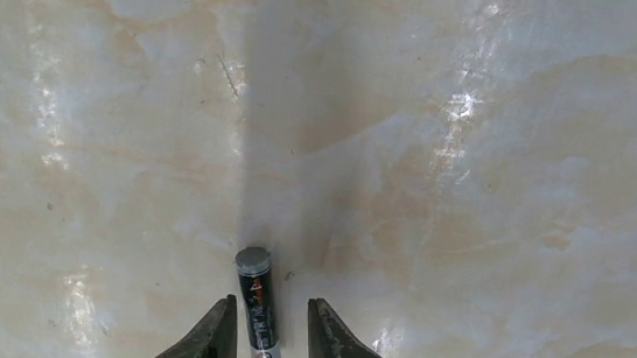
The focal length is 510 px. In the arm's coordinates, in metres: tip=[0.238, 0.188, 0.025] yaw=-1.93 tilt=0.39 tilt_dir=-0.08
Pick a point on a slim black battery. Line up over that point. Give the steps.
Slim black battery: at (252, 257)
Where the gripper would land: (274, 295)
Error right in the image ~ -0.007 m
Error up in the image ~ 0.012 m
Image right, in the arm's axes = (cos(yaw), sin(yaw)) = (cos(-1.93), sin(-1.93)) = (-0.352, -0.936)
Image up, in the arm's axes = (-sin(yaw), cos(yaw)) = (0.936, -0.352)
Move = error right * image right + error up * image up = -0.007 * (-0.352, -0.936) + 0.012 * (0.936, -0.352) = (0.014, 0.002) m
New position = tip + move = (0.238, 0.188) + (0.014, 0.002) = (0.252, 0.190) m
Length of the move = sqrt(0.014**2 + 0.002**2) = 0.014 m
Already lined up (within 0.02 m)? 0.014 < 0.02, so yes
